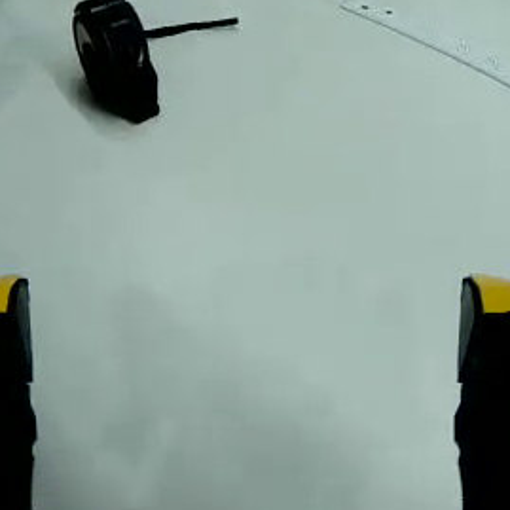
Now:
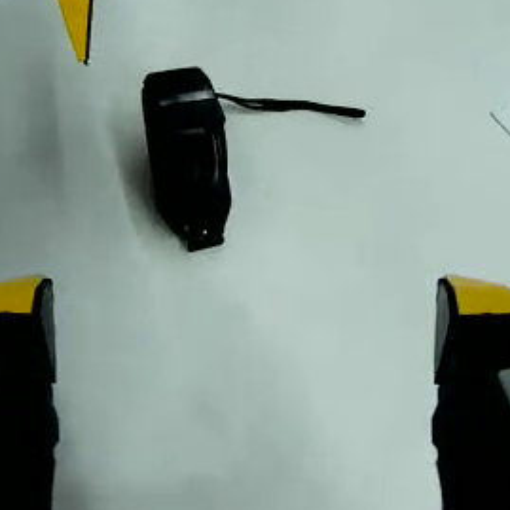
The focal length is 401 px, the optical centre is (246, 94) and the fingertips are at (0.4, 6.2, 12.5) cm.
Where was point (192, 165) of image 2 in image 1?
[126, 46]
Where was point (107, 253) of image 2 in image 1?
[71, 144]
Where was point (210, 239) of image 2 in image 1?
[149, 112]
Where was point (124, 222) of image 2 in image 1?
[78, 122]
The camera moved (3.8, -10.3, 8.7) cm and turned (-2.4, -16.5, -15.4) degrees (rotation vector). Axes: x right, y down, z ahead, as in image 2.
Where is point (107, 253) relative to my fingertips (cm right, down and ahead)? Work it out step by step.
Match in image 1: (71, 144)
Lens distortion: too large to triangulate
Depth: about 23.4 cm
Right of the camera: about -9.0 cm
Down from the camera: about 10.2 cm
Offset = (right, down, depth) - fingertips = (-9.0, 10.2, 23.4) - (0.4, 6.2, 12.5) = (-9.4, 4.0, 10.9) cm
If I closed now, would that point be between the fingertips? no
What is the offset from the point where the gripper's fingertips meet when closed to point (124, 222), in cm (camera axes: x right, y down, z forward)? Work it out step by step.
Match in image 1: (78, 122)
Lens distortion: too large to triangulate
Depth: about 25.3 cm
Right of the camera: about -8.3 cm
Down from the camera: about 8.7 cm
Offset = (right, down, depth) - fingertips = (-8.3, 8.7, 25.3) - (0.4, 6.2, 12.5) = (-8.7, 2.5, 12.8) cm
If I closed now, would that point be between the fingertips? no
